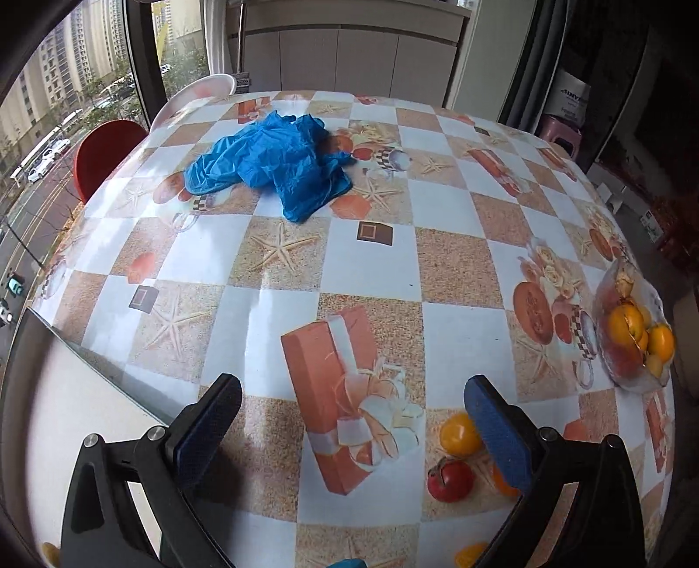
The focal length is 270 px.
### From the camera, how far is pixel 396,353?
It's about 14.7 cm away.

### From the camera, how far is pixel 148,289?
It's about 15.4 cm away.

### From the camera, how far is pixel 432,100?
It's about 108.6 cm away.

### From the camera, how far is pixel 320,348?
It's about 14.5 cm away.

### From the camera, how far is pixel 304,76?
It's about 101.0 cm away.

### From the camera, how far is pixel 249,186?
It's about 20.9 cm away.

